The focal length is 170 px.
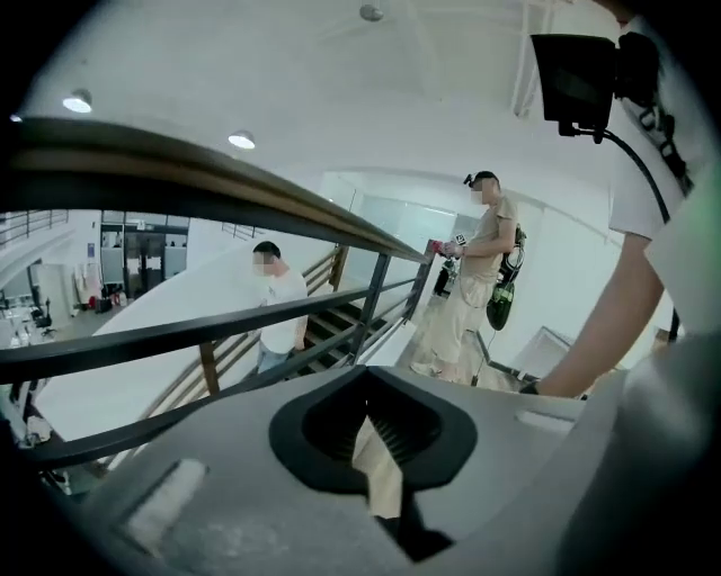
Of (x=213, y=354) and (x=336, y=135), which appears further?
(x=336, y=135)

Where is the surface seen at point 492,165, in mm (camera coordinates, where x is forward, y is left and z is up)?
(1466, -1533, 1391)

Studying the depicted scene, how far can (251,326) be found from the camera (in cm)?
32.1

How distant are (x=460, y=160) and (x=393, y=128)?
3.680 feet

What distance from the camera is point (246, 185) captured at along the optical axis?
17.2cm

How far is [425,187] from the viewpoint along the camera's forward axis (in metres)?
3.373

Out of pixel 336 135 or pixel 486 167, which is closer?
pixel 486 167

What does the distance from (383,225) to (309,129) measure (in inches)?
108.86

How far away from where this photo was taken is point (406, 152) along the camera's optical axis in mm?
1946

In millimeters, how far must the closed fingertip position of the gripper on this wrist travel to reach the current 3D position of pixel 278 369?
432

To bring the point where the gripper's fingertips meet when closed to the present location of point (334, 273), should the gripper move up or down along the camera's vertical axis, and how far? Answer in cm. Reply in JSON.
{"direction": "up", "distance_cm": 21.8}

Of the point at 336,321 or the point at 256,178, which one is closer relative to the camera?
the point at 256,178

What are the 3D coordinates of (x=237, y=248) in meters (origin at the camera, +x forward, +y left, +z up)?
(1.416, 1.217, 0.346)

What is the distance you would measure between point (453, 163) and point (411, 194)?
2008mm

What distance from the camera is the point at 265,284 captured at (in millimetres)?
1793

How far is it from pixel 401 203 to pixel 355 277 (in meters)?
2.273

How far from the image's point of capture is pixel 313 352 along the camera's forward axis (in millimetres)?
556

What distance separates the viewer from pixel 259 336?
1.905 metres

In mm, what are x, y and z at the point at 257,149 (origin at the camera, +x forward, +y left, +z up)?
(3465, 2865, 3681)

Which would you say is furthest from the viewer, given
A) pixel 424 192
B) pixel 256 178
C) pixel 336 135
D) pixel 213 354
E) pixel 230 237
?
pixel 230 237

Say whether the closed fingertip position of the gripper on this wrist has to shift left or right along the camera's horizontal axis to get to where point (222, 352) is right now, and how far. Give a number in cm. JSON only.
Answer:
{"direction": "left", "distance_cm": 155.4}

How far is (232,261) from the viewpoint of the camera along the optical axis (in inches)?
55.61

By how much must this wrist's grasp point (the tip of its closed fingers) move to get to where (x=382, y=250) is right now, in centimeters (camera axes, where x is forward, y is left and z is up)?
(52.7, -6.8, 18.1)

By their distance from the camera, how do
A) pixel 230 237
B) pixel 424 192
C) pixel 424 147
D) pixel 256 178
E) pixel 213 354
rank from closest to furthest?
pixel 256 178
pixel 213 354
pixel 424 147
pixel 424 192
pixel 230 237

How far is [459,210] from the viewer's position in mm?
3213

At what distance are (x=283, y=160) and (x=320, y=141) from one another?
107.7 centimetres

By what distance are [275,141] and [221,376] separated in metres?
4.942
